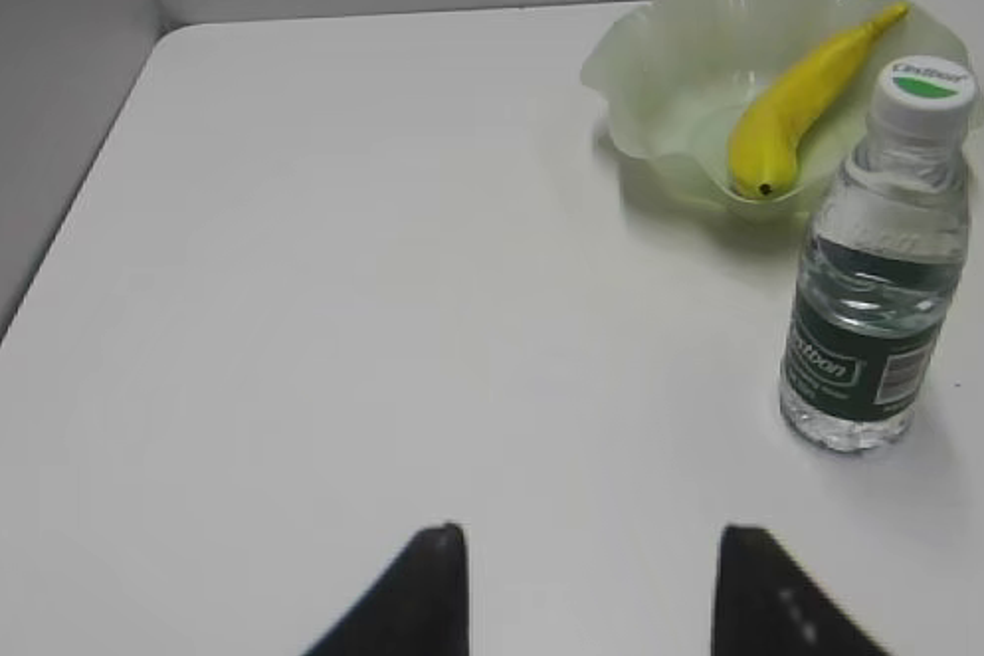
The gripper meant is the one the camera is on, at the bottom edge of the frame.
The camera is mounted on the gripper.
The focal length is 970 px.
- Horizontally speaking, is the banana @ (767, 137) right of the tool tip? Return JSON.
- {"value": true}
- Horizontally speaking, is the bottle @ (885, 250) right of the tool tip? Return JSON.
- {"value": true}
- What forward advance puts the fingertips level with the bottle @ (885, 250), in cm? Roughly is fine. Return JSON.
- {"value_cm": 23}
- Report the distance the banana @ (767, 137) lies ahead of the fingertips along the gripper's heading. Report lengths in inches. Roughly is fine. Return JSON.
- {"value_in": 15}
